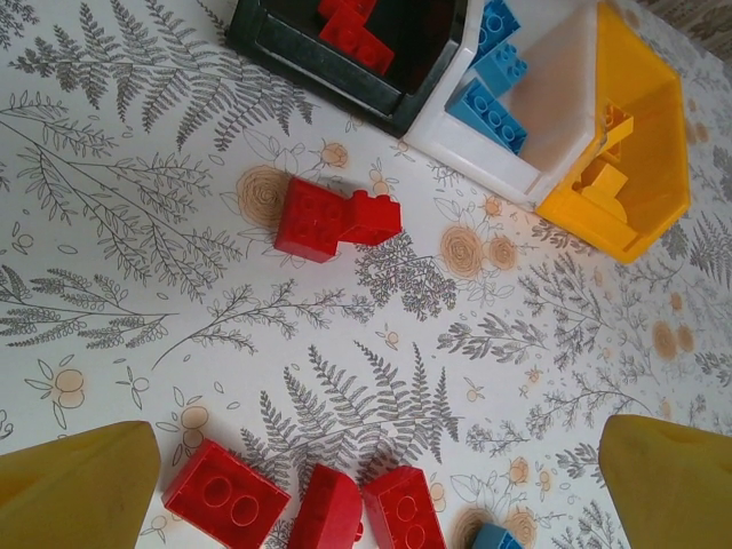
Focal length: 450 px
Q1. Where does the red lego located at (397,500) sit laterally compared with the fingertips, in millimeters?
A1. The arm's lateral step to align the jaws with the red lego located at (397,500) is 13 mm right.

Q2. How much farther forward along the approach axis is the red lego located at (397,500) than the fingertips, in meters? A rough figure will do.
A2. Counting only the direction the gripper points, the red lego located at (397,500) is ahead of the jaw tips by 0.09 m.

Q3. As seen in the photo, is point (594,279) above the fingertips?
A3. Yes.

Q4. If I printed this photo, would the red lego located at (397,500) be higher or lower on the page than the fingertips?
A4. In the photo, the red lego located at (397,500) appears lower than the fingertips.

